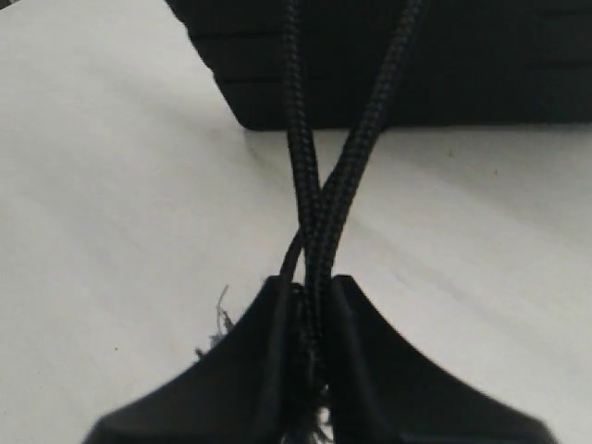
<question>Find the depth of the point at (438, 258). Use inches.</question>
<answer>10.4</answer>
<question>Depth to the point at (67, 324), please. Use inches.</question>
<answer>10.2</answer>
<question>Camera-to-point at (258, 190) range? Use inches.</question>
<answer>12.3</answer>
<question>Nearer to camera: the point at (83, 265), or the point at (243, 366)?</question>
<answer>point at (243, 366)</answer>
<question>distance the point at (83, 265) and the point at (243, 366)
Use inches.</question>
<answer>9.6</answer>
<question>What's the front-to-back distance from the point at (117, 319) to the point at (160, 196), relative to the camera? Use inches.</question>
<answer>2.3</answer>
